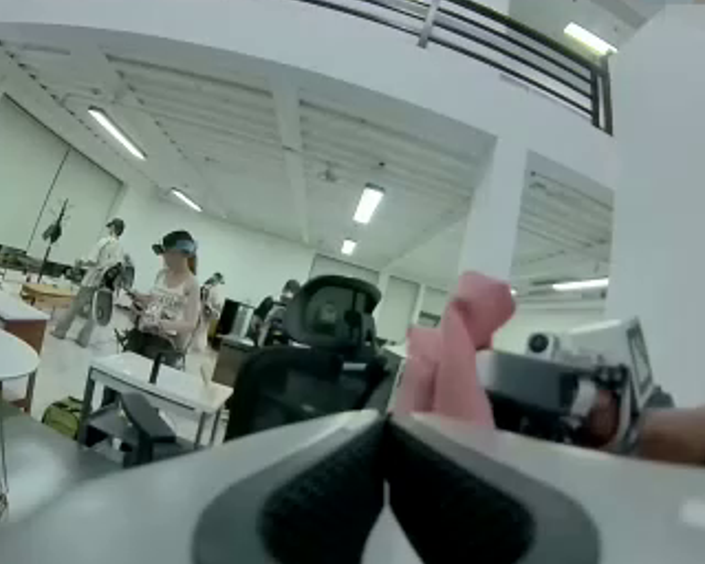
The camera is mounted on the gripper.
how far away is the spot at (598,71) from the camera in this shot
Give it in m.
2.20 metres
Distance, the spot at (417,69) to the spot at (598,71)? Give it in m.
1.97 metres
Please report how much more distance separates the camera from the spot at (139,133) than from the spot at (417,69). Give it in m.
2.13 metres
